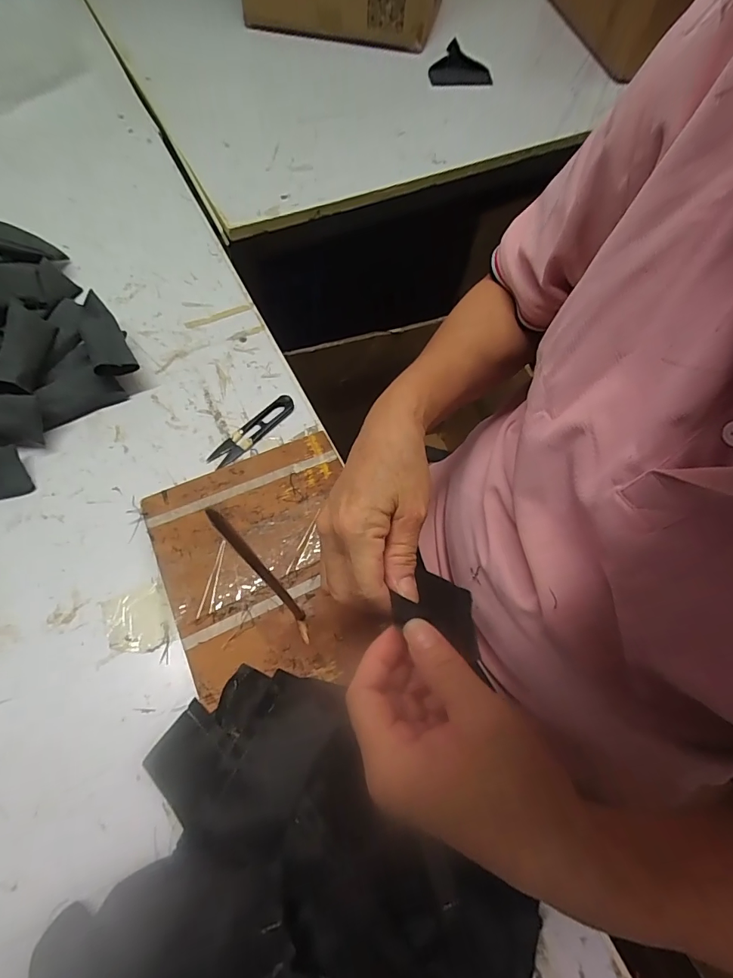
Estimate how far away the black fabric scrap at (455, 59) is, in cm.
70.5
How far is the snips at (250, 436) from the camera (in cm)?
42.0
